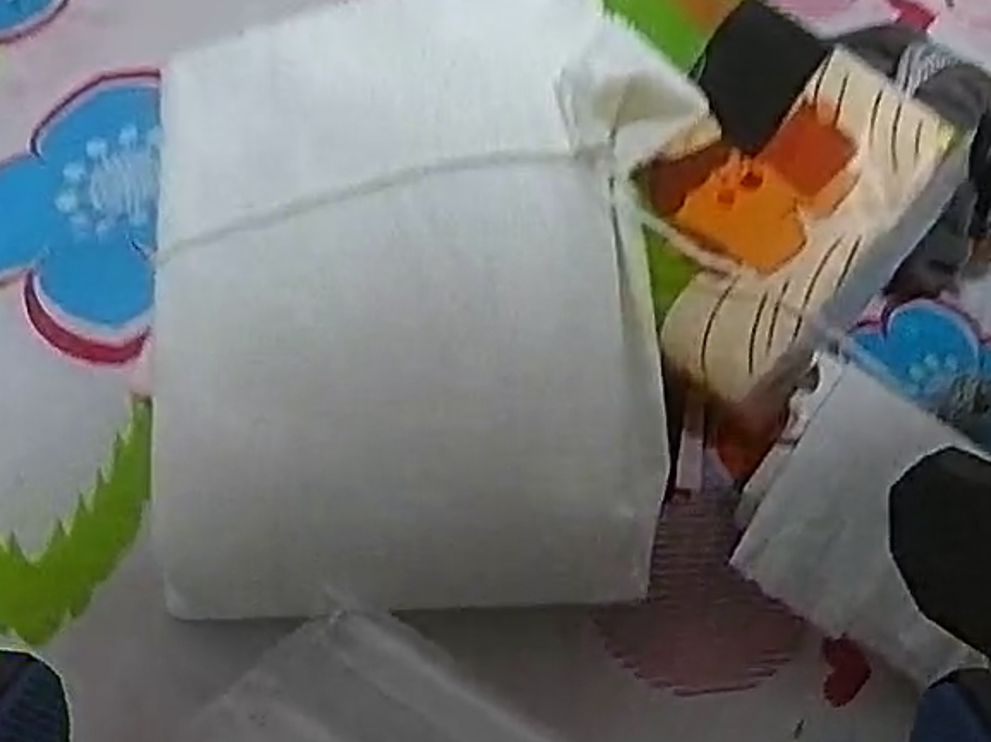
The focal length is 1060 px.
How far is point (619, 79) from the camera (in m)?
0.135
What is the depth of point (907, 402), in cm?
14.3
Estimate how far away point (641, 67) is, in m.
0.136
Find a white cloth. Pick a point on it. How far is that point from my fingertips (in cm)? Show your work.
Where the fingertips would meet: at (484, 639), depth ≈ 13.1 cm
White cloth: at (402, 346), depth ≈ 13.5 cm
Forward = object depth - fingertip depth = 13.5 - 13.1 = 0.4 cm
Right of the fingertips ≈ -1.0 cm
Down from the fingertips ≈ -3.7 cm
Total distance = √(forward² + right² + down²) = √(0.4² + (-1.0)² + (-3.7)²) = 3.9 cm
